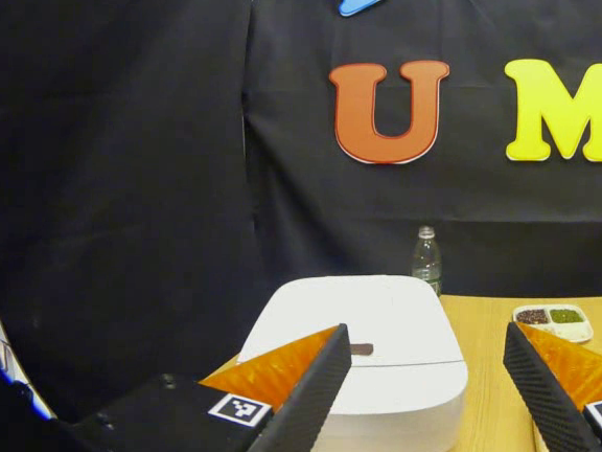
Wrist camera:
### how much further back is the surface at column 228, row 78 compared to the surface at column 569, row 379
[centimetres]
81.2

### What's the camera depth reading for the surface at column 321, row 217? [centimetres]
94.2

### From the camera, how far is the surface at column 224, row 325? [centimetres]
99.4

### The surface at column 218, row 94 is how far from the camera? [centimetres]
87.8

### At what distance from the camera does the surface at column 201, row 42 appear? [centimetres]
79.2

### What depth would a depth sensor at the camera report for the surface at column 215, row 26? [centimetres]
80.2

